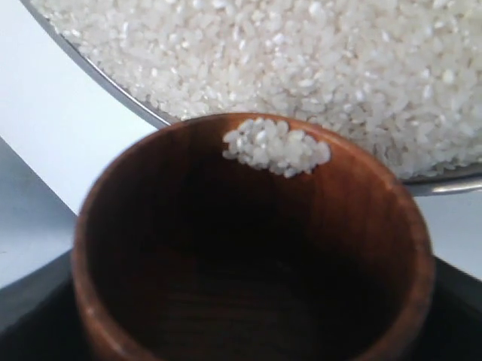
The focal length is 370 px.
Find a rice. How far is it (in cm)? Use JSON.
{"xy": [261, 143], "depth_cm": 10.9}
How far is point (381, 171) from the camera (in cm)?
9.0
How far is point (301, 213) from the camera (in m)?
0.116
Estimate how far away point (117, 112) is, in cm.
24.1
